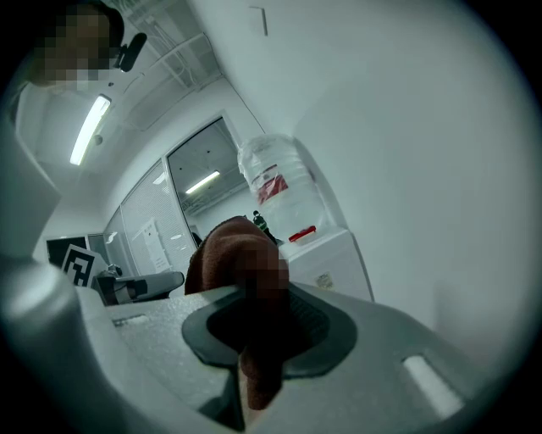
**Question:** Is the cloth at pixel x=233, y=254 nearer than 0.2 m to the camera or not? Answer yes or no.
**Answer:** Yes.

**Question:** quick check: the surface at x=195, y=266 or the surface at x=214, y=292 closer to cam? Use a full sentence.
**Answer:** The nearer to the camera, of the surface at x=195, y=266 and the surface at x=214, y=292, is the surface at x=214, y=292.

**Question:** The surface at x=385, y=275 further away than the surface at x=265, y=291? Answer yes or no.
**Answer:** Yes.

**Question:** What's the distance from my viewpoint to the surface at x=212, y=210? Use a full sentence.
**Answer:** The surface at x=212, y=210 lies at roughly 4.510 m from the camera.

**Question:** depth of the surface at x=265, y=135
Use a full sentence.
**Answer:** The image puts the surface at x=265, y=135 at a depth of 0.461 m.

**Question:** What's the camera depth reading for the surface at x=311, y=290? Use a full sentence.
**Answer:** From the viewpoint of this photo, the surface at x=311, y=290 is 0.085 m away.

**Question:** Estimate the true distance between the surface at x=195, y=266 and the cloth at pixel x=233, y=254. Use a full sentence.
**Answer:** Between the surface at x=195, y=266 and the cloth at pixel x=233, y=254, the distance is 0.042 m.

